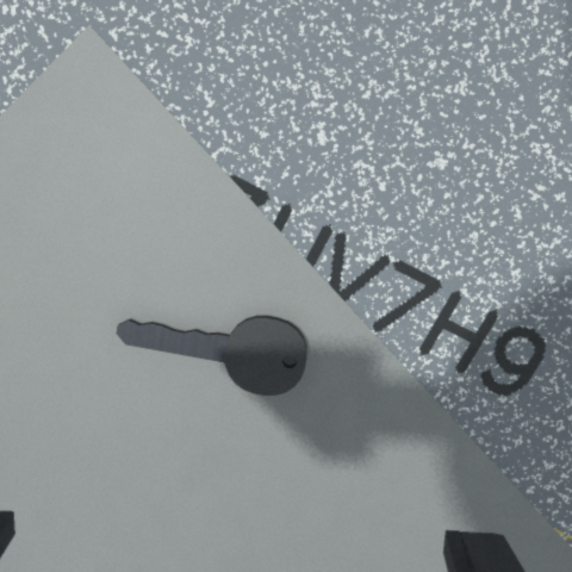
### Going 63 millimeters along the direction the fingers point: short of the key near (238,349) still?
Yes

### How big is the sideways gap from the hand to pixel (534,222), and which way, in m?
It's 0.07 meters right.

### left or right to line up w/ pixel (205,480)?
Easy: left.

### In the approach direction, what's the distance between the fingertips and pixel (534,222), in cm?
Estimated 10 centimeters.

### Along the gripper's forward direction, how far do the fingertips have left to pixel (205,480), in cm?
Looks like 10 centimeters.

